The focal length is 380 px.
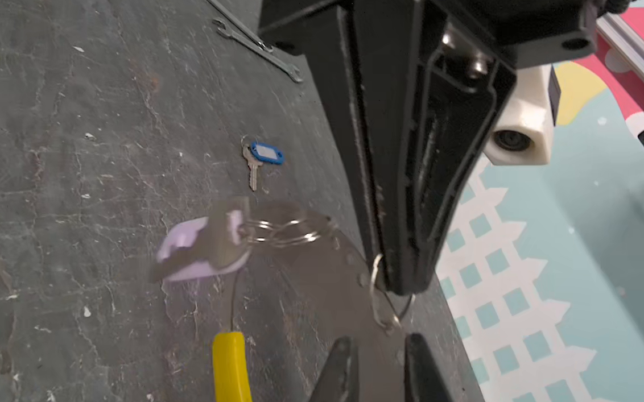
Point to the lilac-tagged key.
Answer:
(198, 249)

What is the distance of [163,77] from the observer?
0.381 metres

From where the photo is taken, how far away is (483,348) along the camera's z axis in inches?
23.20

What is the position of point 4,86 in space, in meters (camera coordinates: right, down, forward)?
(-0.201, -0.072, 0.274)

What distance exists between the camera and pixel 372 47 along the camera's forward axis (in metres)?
0.092

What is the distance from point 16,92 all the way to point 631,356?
0.671 metres

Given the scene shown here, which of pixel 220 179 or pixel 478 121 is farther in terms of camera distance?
pixel 220 179

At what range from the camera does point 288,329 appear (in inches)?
13.75

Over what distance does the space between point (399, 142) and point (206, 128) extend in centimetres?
32.6

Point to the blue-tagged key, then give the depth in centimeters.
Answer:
(262, 154), 42.6 centimeters

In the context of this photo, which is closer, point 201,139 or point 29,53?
point 29,53

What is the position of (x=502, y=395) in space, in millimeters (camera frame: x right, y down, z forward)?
(266, 261, 560)

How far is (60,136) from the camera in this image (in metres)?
0.286

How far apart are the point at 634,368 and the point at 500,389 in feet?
0.586

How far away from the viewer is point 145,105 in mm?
351

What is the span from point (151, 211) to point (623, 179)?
58.4 cm

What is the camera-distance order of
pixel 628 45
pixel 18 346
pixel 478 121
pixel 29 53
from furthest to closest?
1. pixel 628 45
2. pixel 29 53
3. pixel 18 346
4. pixel 478 121

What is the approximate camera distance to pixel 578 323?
505 mm

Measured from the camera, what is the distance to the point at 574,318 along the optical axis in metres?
0.510
